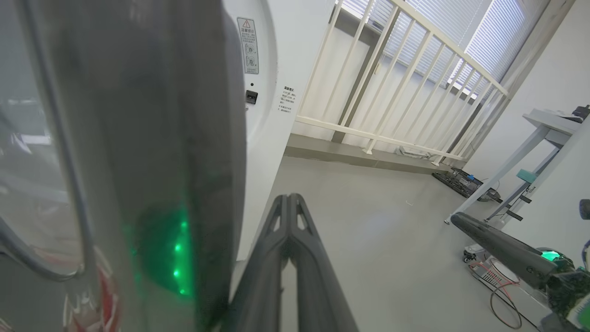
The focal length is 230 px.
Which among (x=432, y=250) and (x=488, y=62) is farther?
(x=488, y=62)

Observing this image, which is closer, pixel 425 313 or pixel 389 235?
pixel 425 313

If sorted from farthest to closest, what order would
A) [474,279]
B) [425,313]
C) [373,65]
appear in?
[373,65]
[474,279]
[425,313]

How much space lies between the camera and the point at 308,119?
1.45 meters

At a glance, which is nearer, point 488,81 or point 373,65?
point 373,65

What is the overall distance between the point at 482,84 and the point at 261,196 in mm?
2091

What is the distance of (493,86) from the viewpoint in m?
1.81

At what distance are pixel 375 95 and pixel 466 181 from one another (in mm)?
1247

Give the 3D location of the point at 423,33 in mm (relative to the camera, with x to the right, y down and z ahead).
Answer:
(769, -748, 1324)

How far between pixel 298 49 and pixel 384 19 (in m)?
1.16

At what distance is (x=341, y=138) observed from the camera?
1.70m

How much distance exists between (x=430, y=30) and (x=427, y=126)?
2.474 ft

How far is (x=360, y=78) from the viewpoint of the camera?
141.6 cm

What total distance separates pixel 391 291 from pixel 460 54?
4.879 ft

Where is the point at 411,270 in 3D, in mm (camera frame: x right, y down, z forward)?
(447, 421, 854)

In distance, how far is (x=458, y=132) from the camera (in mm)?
1963

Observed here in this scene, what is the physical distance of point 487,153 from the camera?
2.09 m

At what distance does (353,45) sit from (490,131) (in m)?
1.83

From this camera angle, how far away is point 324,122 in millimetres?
1502

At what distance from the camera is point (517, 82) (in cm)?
191.0

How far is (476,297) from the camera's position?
84.2 cm

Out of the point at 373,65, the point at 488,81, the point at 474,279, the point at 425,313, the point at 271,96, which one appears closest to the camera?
the point at 271,96

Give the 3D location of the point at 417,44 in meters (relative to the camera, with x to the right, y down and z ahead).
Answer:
(0.750, -0.695, 1.354)
